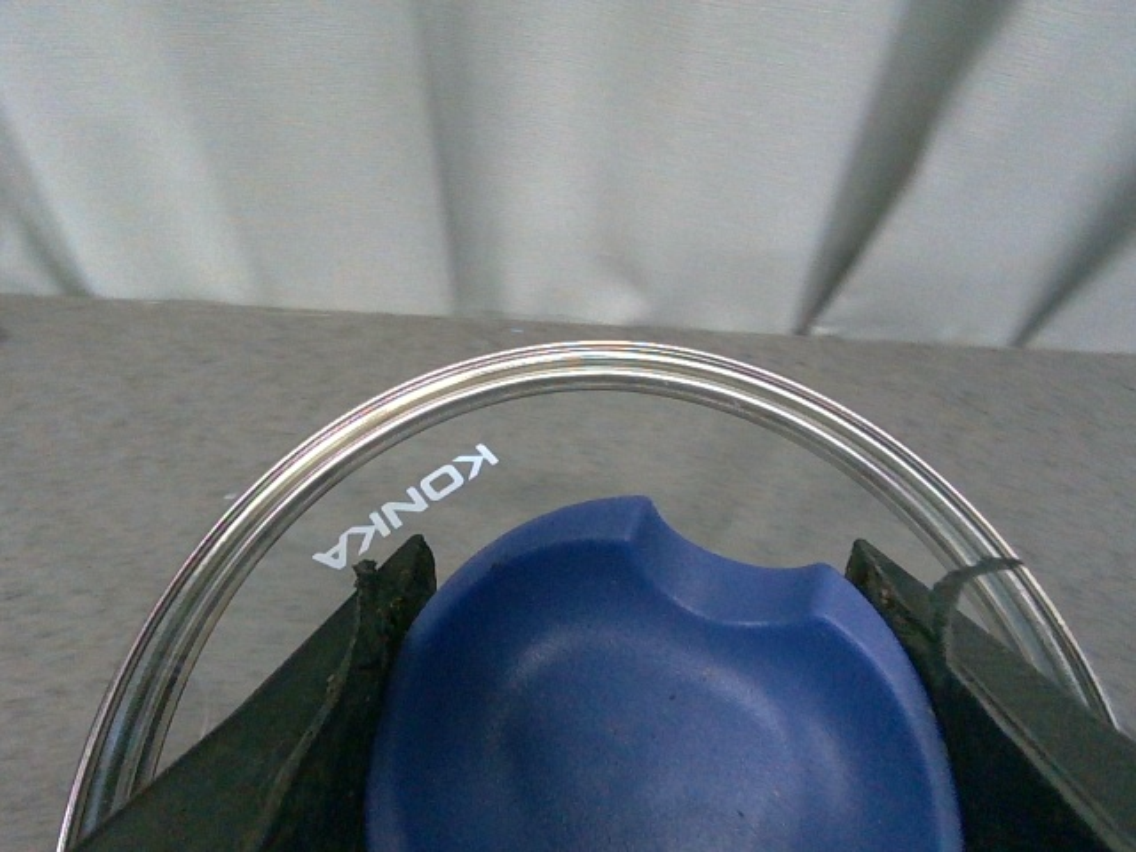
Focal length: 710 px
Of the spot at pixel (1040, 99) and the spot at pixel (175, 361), the spot at pixel (1040, 99) is higher.
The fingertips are 189 mm off the table.
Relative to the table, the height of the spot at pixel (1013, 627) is 161 mm.
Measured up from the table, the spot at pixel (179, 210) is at 58 mm.
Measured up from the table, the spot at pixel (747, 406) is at 164 mm.
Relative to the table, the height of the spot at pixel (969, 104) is 146 mm.
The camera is 281 mm above the table.
